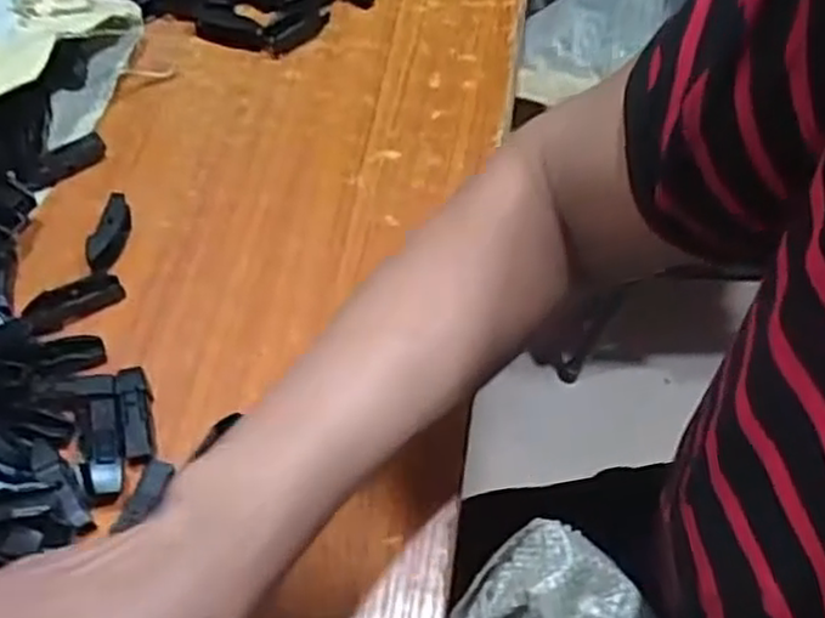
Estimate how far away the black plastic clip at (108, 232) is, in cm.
49.0
